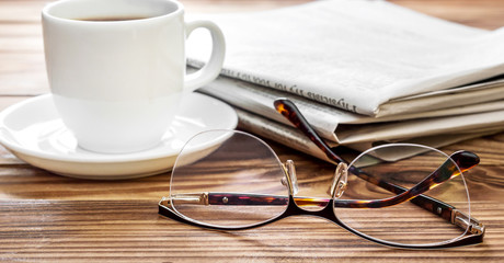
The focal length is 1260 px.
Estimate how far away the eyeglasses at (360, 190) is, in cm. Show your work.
Edges: (160, 200), (485, 231)
Real size ≈ 14.6 cm
Apparent size = √((485 - 160)² + (231 - 200)²) = 326 px
Depth = focal length × real size / apparent size = 1260 × 14.6 / 326 = 56.4 cm
